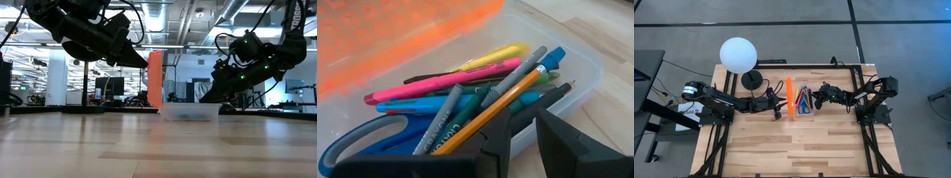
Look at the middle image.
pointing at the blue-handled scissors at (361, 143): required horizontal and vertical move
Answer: 13.1 centimetres to the left; 5.0 centimetres down
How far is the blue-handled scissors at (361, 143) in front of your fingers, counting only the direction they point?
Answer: approximately 3.7 centimetres
